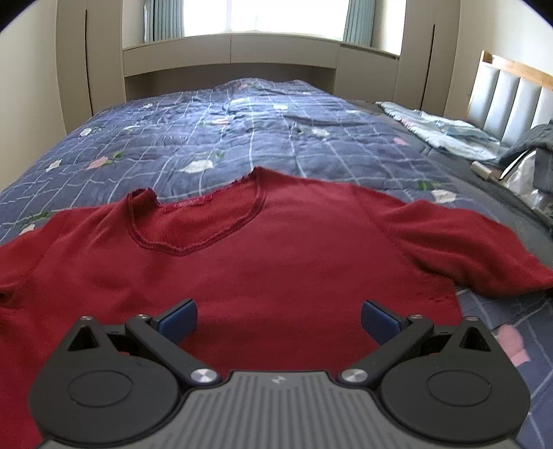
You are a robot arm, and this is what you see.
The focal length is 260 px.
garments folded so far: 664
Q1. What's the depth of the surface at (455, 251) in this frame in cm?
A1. 20.5

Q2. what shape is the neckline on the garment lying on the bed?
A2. It's a rounded, scooped curve.

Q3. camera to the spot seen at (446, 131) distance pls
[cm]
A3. 78.6

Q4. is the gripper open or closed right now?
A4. The gripper is open, with a gap between its two jaws.

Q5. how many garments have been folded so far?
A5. 664 garments

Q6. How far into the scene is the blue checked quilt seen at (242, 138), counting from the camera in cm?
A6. 44.8

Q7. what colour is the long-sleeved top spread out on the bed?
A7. dark red

